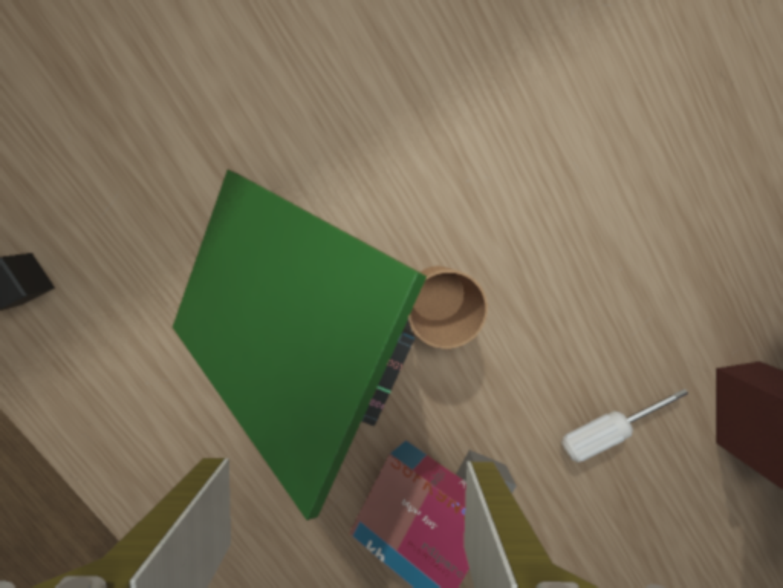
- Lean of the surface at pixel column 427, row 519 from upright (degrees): 62
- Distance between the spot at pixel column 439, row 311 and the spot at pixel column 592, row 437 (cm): 15
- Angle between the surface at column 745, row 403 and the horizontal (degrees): 90
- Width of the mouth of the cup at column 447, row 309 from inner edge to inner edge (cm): 5
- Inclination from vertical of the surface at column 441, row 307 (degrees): 90
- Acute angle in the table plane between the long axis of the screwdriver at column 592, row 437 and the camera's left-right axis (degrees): 29
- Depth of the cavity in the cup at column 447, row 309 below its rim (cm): 5
